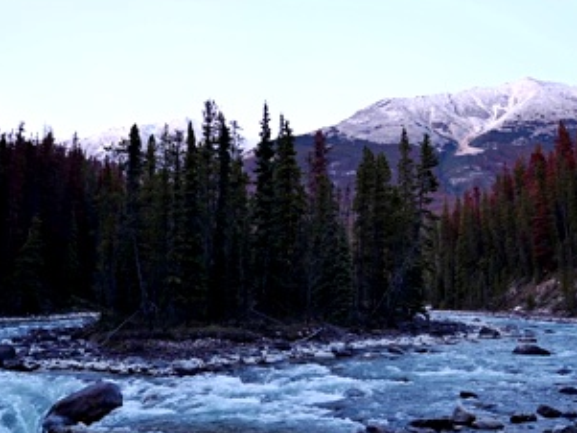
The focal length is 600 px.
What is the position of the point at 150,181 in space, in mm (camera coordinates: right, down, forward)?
(-12036, -3078, 50801)

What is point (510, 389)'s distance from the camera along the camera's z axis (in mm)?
22061

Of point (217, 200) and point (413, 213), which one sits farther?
point (413, 213)

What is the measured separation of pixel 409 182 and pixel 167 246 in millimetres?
23482

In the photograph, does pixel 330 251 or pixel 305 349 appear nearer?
pixel 305 349

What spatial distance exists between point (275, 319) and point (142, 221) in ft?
46.0

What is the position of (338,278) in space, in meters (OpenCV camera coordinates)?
(4.13, 5.45, 52.50)

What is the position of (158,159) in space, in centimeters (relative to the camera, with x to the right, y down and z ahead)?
(-1219, -525, 5462)

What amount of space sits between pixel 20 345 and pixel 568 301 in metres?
71.5

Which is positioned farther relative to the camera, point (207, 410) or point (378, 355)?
point (378, 355)

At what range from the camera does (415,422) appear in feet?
50.7

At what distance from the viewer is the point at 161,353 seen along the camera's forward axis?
30488mm

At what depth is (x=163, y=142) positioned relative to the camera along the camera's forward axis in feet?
168

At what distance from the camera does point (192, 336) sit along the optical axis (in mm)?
35199

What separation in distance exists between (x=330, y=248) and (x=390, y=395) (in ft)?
106

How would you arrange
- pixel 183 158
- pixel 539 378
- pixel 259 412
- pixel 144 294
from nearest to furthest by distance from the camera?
1. pixel 259 412
2. pixel 539 378
3. pixel 144 294
4. pixel 183 158

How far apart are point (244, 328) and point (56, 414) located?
23873mm

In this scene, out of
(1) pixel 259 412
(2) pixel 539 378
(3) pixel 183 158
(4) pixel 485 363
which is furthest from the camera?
(3) pixel 183 158

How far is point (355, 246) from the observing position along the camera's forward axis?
6218 centimetres

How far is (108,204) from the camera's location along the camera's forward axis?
65376mm

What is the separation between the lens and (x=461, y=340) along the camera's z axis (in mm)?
45149

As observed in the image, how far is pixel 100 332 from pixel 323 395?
21.2 m

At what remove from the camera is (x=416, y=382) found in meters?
23.9
